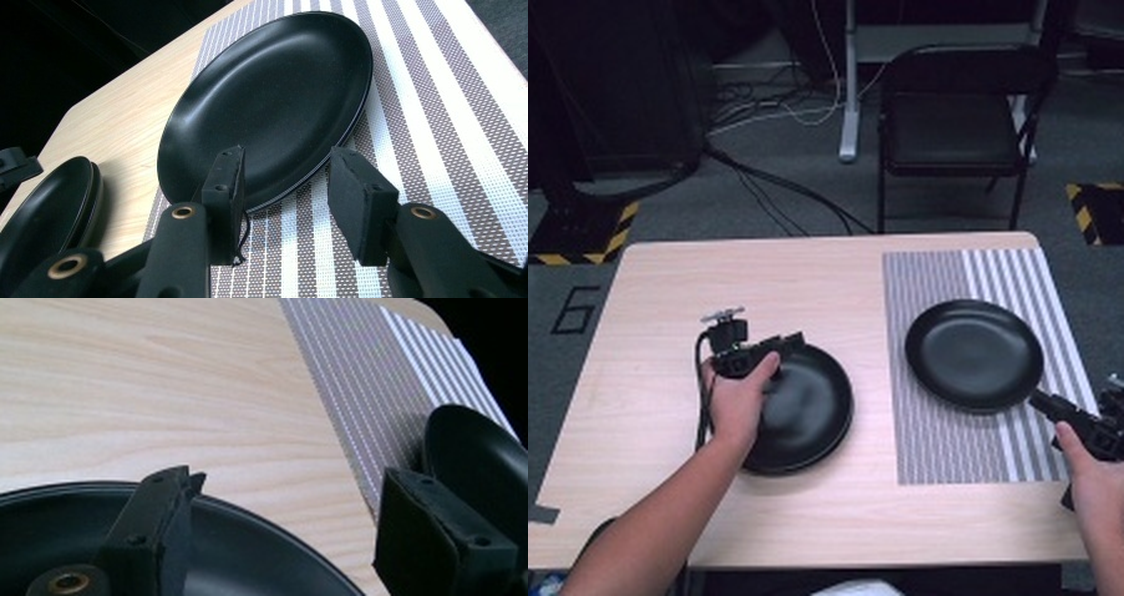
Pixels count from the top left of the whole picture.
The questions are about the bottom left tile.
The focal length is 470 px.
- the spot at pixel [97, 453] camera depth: 18.4cm.
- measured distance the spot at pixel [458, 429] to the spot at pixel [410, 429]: 3.5cm.
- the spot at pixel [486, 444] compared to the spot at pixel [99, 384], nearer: The spot at pixel [99, 384].
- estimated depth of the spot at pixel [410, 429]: 35.9cm.
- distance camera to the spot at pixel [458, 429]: 35.8cm.
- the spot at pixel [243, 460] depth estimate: 23.2cm.
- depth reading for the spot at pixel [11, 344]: 18.9cm.
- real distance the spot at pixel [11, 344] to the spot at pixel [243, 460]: 11.3cm.
